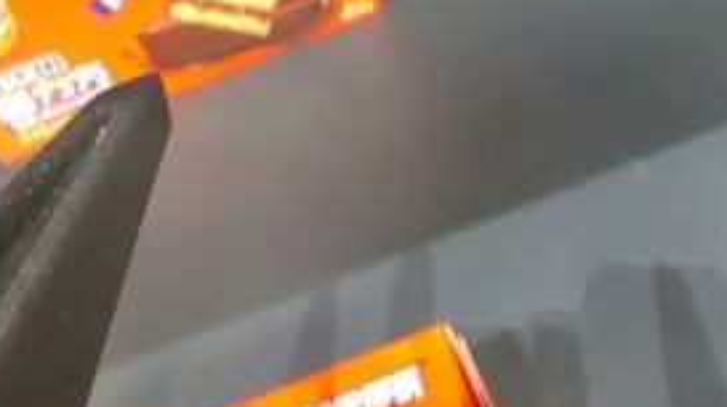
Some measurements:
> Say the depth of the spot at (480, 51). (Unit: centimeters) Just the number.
34.4
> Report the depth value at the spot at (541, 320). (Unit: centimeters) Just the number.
28.0
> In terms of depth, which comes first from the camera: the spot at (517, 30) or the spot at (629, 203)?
spot at (629, 203)
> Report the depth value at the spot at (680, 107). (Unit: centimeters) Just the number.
30.5
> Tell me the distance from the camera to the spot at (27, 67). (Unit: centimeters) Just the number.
34.4
